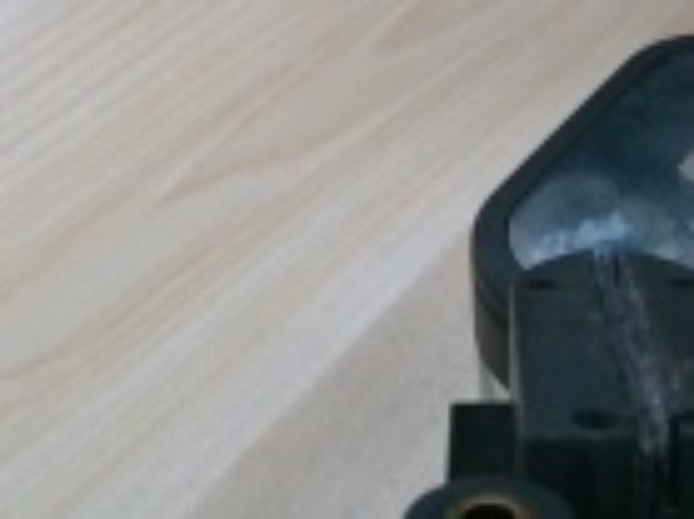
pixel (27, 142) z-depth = 31.0 centimetres
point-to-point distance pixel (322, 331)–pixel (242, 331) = 1.8 centimetres
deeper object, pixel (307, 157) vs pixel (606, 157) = Pixel (307, 157)
